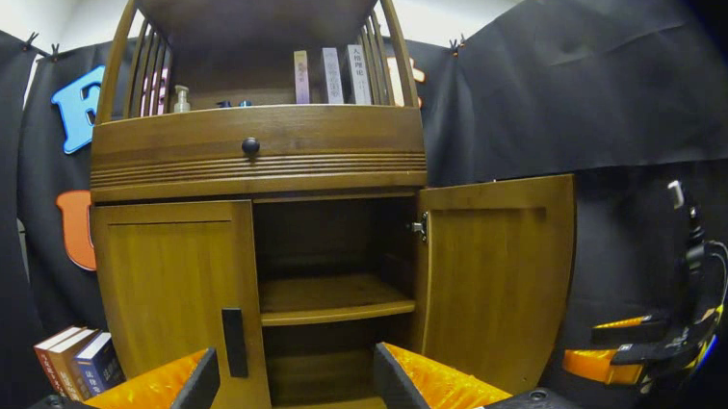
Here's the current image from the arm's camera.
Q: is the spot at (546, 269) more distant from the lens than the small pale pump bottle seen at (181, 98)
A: No
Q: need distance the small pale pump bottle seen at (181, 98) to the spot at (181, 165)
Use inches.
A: 17.8 inches
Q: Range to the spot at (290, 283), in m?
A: 0.681 metres
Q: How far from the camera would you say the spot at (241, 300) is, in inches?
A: 17.1 inches
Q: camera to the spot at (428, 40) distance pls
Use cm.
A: 125.6 centimetres
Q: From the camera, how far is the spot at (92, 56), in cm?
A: 69.2 centimetres
